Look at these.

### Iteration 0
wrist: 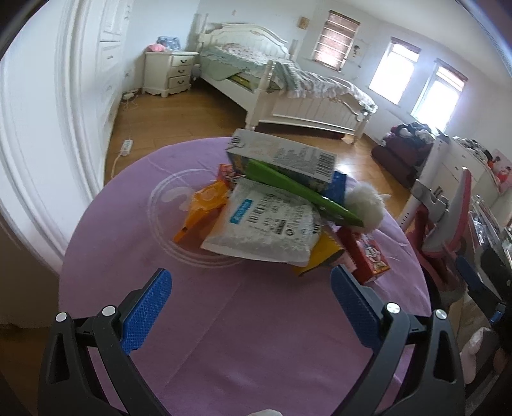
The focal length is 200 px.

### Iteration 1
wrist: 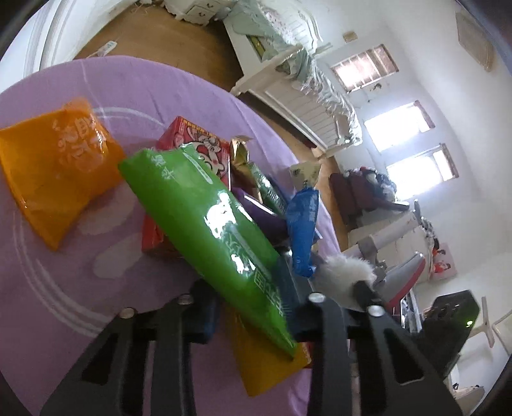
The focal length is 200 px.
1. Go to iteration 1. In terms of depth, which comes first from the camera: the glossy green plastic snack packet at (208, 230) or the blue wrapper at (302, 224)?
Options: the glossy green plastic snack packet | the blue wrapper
the glossy green plastic snack packet

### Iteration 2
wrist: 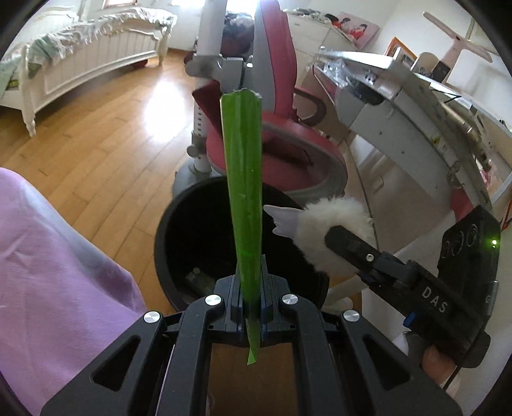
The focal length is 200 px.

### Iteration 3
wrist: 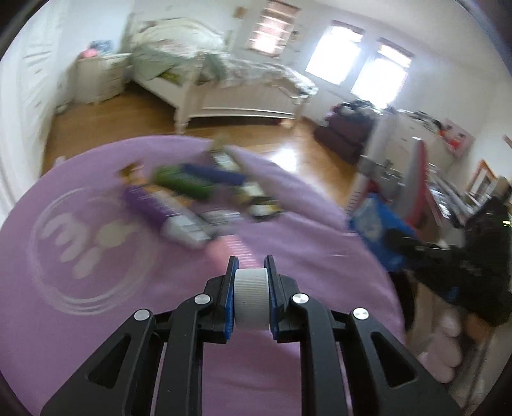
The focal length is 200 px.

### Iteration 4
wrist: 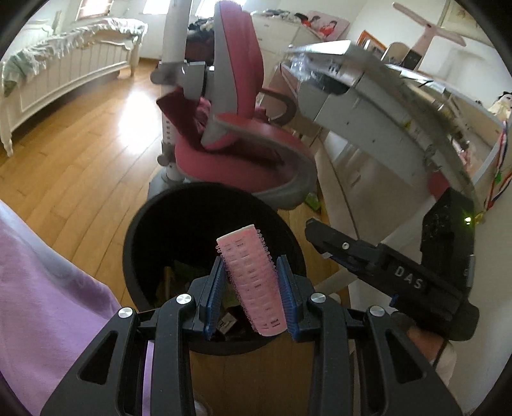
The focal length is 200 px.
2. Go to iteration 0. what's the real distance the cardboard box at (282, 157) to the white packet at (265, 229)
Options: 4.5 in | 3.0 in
3.0 in

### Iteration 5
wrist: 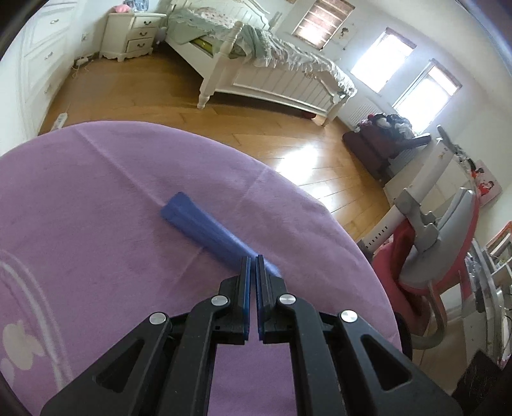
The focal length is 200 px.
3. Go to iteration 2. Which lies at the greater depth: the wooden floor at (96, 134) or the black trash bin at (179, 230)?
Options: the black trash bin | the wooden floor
the wooden floor
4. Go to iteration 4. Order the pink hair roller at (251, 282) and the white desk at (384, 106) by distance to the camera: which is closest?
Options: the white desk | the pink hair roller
the pink hair roller
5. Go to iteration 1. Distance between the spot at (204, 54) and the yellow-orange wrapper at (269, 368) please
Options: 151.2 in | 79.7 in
79.7 in
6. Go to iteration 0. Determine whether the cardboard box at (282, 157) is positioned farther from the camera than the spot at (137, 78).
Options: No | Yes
No
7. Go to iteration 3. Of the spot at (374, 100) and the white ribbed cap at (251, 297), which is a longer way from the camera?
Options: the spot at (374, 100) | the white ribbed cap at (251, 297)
the spot at (374, 100)
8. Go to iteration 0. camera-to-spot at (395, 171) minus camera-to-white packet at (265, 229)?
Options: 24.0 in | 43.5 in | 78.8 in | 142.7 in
78.8 in
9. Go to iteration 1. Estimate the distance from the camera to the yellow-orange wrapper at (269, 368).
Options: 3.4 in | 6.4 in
3.4 in
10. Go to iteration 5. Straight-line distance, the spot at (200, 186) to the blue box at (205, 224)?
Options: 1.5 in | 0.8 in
1.5 in
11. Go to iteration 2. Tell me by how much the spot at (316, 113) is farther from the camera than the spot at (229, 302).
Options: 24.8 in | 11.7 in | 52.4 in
24.8 in
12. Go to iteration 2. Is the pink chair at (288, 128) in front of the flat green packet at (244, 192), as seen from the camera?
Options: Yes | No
No
